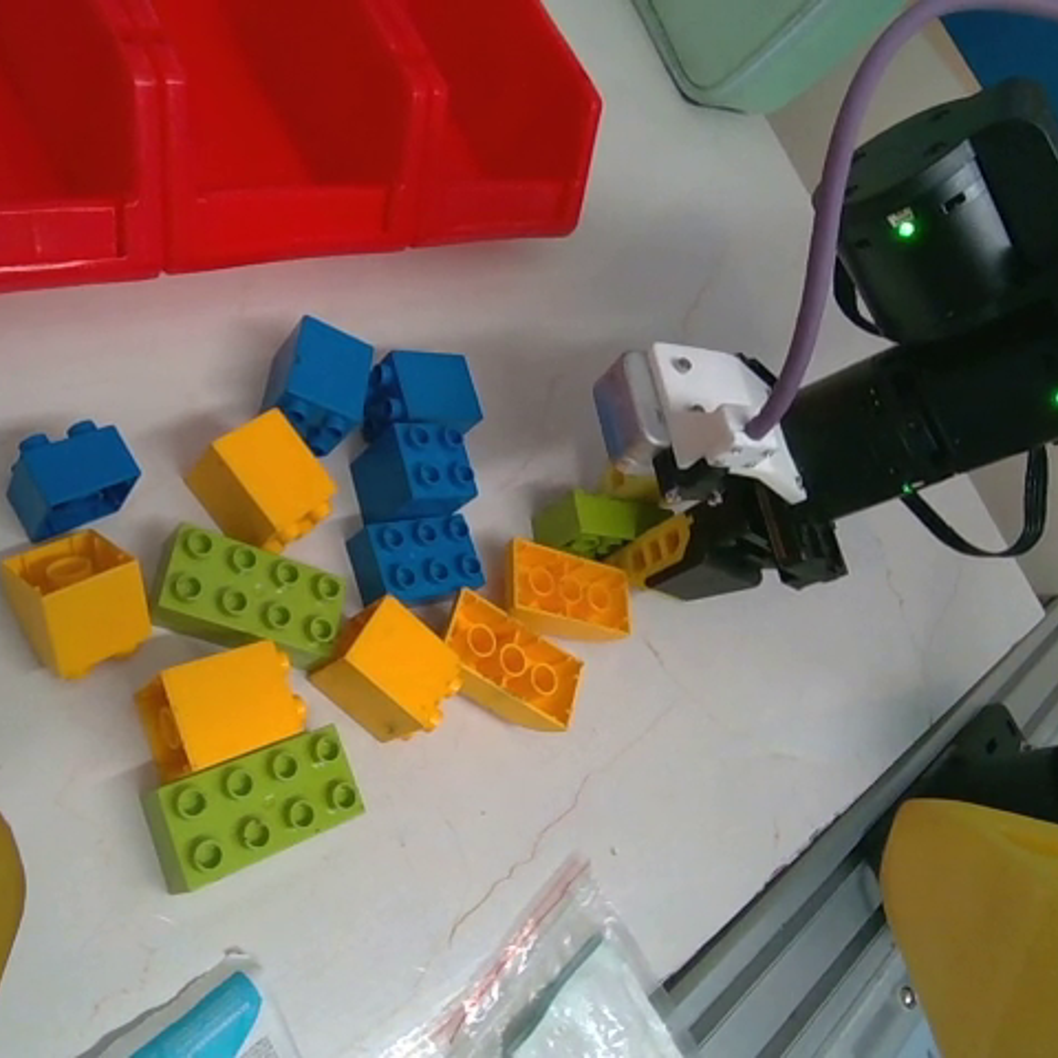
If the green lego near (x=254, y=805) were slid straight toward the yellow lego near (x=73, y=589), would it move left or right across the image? left
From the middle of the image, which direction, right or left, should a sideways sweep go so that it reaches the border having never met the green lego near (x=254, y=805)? right
